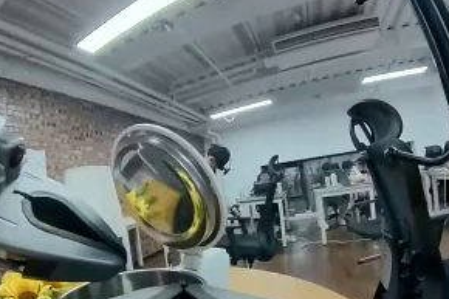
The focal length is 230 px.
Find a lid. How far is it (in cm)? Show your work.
Position in the image: (169, 189)
Edge pixels: (128, 128), (206, 245)
Span in pixels = sqrt((206 - 128)^2 + (245 - 128)^2) = 141 px
True span ≈ 12.2 cm
Depth = focal length * true span / span in pixels = 230 * 12.2 / 141 = 19.9 cm
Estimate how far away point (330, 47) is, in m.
2.612
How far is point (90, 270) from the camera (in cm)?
14.9
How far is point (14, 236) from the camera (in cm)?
12.1
